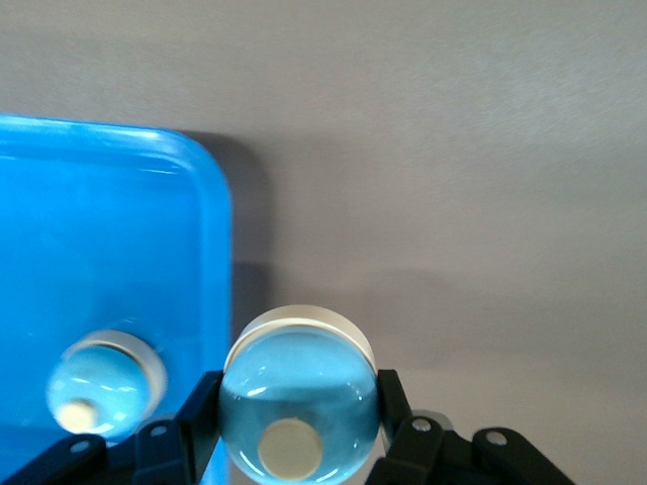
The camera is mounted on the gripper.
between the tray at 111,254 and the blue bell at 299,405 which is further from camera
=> tray
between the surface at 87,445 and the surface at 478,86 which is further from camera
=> surface at 478,86
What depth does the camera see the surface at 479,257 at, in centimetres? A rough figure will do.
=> 22
